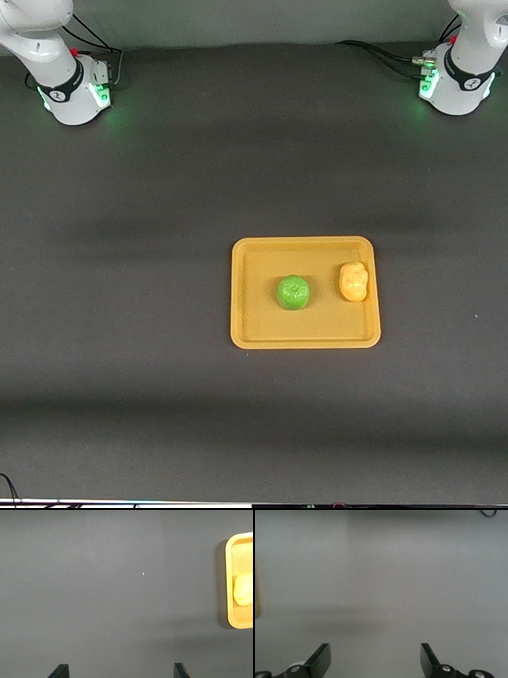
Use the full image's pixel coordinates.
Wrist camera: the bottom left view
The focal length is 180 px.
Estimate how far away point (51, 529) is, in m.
0.53
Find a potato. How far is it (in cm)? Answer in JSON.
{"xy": [247, 589], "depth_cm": 46.7}
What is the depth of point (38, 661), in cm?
60.6
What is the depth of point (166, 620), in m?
0.55
